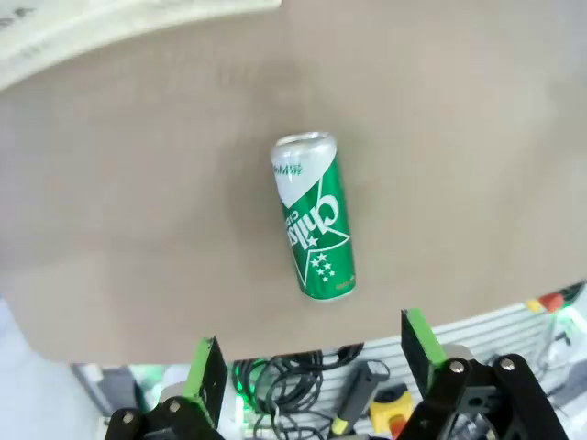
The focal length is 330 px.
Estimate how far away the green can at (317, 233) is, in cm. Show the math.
Physical size: about 13.4 cm
Endpoints: (301, 134), (328, 300)
Size in pixels = sqrt((328 - 301)^2 + (300 - 134)^2) = 168 px
Depth = focal length * physical size / size in pixels = 330 * 13.4 / 168 = 26.3 cm
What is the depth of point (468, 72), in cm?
25.2
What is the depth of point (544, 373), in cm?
55.7
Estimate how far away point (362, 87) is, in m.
0.248
